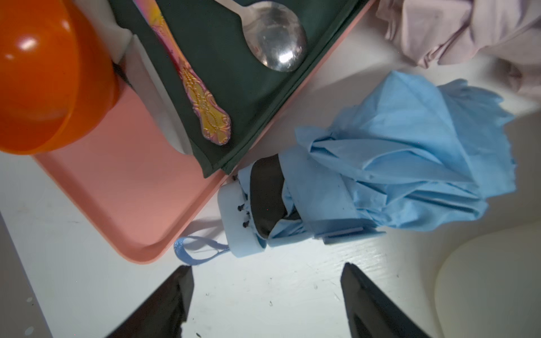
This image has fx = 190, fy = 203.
Prompt: how to center the jaws on the orange bowl near <44, 73>? left or right, up or down, how much
In centimeters, please. Roughly is fine.
Response: It needs 18 cm left and 8 cm up.

Prompt: Give the straight-line distance between the salmon tray near <116, 190> and the tool tip. In centimeters, please. Roughly is fine.
Response: The fingertips are 18 cm from the salmon tray near <116, 190>.

Prompt: would 5.4 cm of forward travel leave the gripper short of the orange bowl near <44, 73>
(Y/N)
Response: Y

